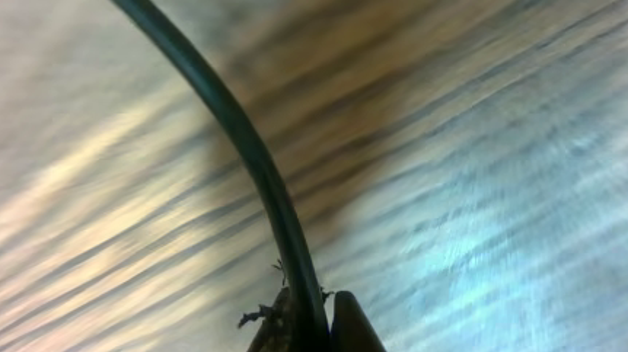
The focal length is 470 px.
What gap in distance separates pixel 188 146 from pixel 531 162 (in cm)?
7.4

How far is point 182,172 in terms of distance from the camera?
0.109m

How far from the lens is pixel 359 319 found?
0.260 feet

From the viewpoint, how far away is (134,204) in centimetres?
11.6

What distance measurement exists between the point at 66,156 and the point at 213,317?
5.5cm

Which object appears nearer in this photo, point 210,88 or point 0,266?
point 210,88

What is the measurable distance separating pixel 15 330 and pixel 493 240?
5.32 inches

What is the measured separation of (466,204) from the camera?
0.103 metres

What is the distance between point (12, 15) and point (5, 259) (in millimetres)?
67

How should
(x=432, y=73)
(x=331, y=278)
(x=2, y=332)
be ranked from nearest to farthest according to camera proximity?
(x=432, y=73) → (x=331, y=278) → (x=2, y=332)

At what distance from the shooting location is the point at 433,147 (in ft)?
0.322

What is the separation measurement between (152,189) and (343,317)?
5.8 centimetres

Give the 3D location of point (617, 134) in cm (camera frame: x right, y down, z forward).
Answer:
(6.0, -0.8, 9.2)

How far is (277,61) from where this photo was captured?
9.4cm

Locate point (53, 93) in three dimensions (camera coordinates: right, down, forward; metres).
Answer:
(-0.058, -0.018, 0.105)

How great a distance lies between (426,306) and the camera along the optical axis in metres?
0.117

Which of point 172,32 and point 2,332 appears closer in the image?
point 172,32

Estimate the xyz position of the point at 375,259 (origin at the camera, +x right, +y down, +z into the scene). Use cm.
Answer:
(1.5, 2.0, 11.3)

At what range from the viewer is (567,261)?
0.349ft

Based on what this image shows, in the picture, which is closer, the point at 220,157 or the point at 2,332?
the point at 220,157

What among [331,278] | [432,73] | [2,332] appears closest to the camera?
[432,73]

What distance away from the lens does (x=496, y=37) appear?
0.283ft

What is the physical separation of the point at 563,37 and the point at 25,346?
0.163m
